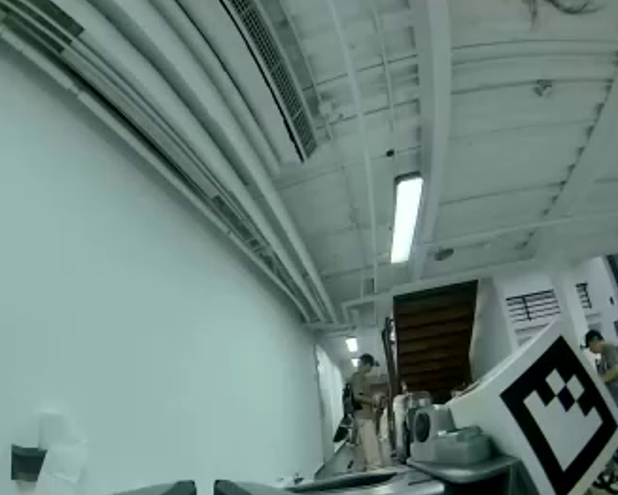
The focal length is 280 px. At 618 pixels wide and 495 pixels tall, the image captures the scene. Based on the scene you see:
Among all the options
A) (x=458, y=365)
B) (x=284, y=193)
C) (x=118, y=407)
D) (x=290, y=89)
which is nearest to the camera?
(x=118, y=407)

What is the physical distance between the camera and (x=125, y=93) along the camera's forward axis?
1213 mm

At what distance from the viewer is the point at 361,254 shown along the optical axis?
3.607 metres

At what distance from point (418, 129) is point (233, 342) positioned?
2.103 m

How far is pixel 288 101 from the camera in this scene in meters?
1.634

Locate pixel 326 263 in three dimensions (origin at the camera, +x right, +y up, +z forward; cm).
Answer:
(20.6, -19.0, 362.7)

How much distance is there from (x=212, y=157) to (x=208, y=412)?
144.5cm

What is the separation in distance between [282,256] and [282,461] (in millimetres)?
1927

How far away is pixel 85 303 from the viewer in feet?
2.548

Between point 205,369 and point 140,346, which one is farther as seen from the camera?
point 205,369

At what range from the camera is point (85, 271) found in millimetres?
828

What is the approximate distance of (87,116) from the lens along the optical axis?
3.679 feet

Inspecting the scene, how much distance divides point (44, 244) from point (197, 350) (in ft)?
3.224

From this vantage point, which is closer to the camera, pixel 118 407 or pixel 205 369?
pixel 118 407

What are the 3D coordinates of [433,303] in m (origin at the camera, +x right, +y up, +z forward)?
(1.912, -0.752, 4.472)

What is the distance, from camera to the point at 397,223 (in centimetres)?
260.3

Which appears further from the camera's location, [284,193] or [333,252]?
[333,252]

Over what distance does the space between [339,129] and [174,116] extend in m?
1.222

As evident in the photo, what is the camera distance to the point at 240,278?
243.2 centimetres

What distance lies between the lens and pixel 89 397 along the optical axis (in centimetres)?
63.6

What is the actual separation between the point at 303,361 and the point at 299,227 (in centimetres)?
209.0

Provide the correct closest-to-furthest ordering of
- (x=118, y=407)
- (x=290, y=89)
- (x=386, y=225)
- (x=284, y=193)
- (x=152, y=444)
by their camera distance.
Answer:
(x=118, y=407)
(x=152, y=444)
(x=290, y=89)
(x=284, y=193)
(x=386, y=225)

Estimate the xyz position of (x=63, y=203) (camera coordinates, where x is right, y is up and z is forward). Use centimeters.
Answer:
(-86.0, 23.0, 82.1)
